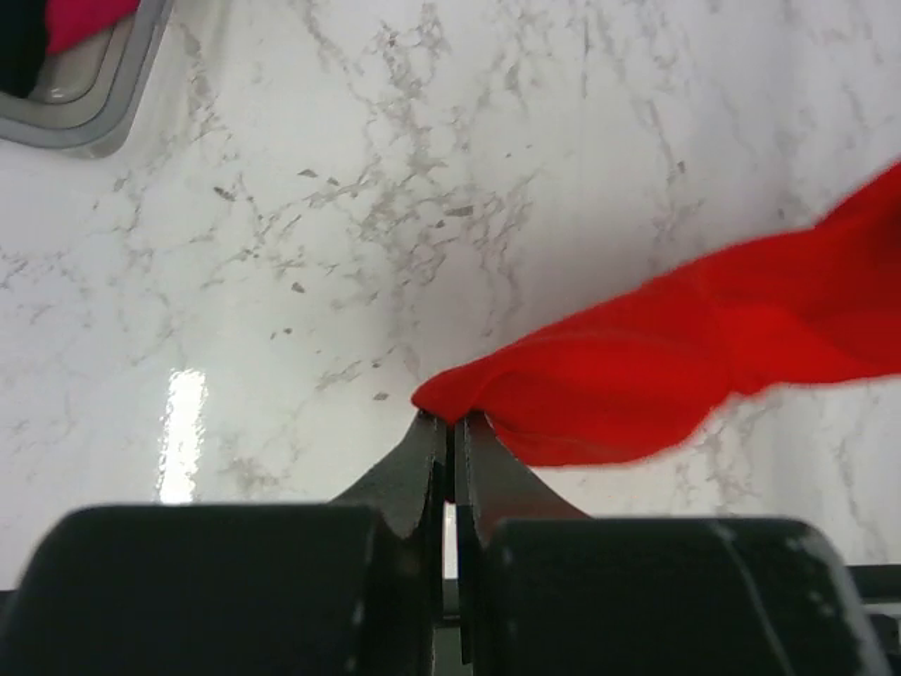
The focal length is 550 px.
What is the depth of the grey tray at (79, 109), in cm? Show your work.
Actual span: about 6.7 cm
Opposite edges: (73, 48), (127, 134)
Span in pixels = sqrt((127 - 73)^2 + (134 - 48)^2) = 102 px
Depth = focal length * actual span / span in pixels = 550 * 6.7 / 102 = 36.1 cm
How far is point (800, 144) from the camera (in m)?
0.59
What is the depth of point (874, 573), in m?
0.56
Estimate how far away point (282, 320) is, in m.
0.41
